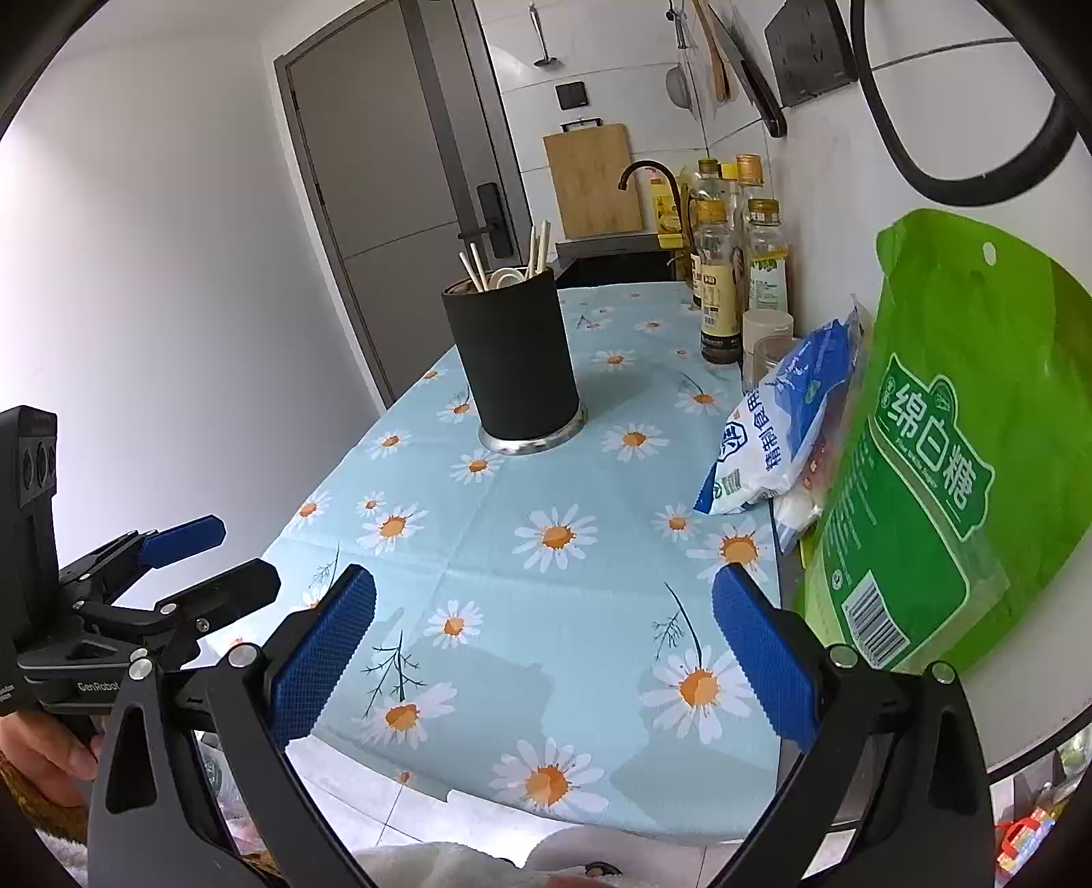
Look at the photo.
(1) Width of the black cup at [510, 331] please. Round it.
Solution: 0.10 m.
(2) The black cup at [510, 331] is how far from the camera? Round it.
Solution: 0.35 m.
